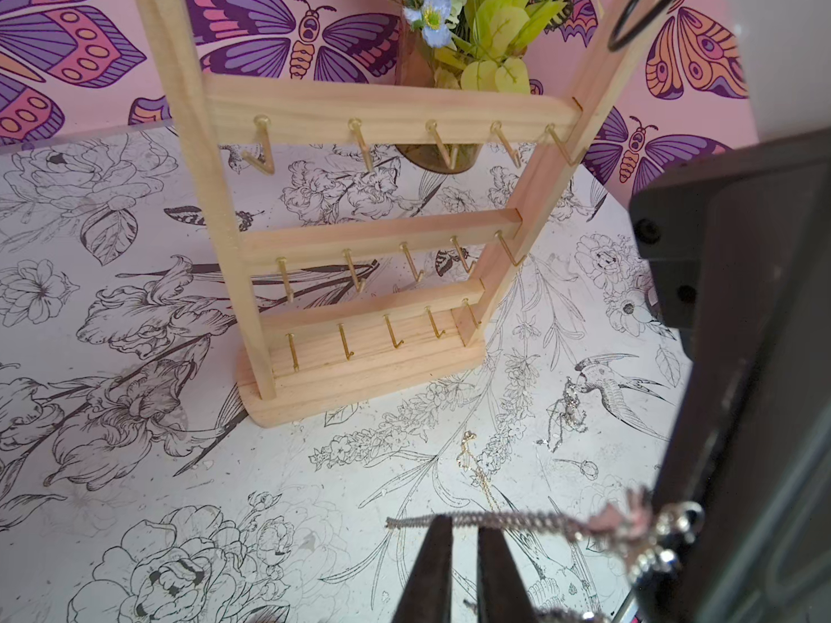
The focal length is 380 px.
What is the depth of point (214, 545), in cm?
29.5
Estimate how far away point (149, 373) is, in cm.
33.5
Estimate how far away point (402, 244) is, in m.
0.27
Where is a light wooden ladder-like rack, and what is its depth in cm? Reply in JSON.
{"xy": [341, 354], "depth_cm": 32.0}
